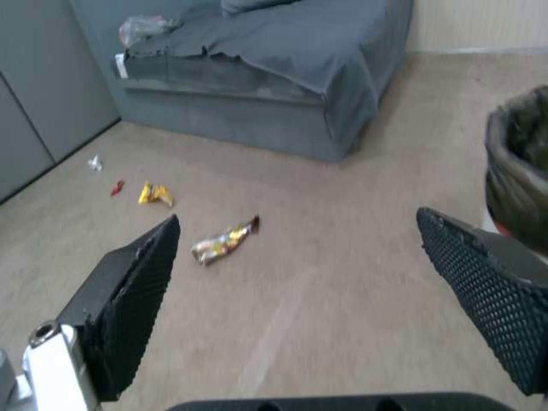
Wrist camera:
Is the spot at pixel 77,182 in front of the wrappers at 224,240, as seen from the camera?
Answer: No.
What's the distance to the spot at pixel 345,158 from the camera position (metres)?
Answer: 0.969 m.
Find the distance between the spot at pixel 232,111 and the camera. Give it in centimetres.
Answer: 112.5 cm.
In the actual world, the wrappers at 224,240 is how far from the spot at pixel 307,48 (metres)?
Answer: 0.478 m.
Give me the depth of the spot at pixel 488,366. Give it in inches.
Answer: 19.2 in.
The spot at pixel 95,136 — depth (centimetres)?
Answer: 163.9 cm.
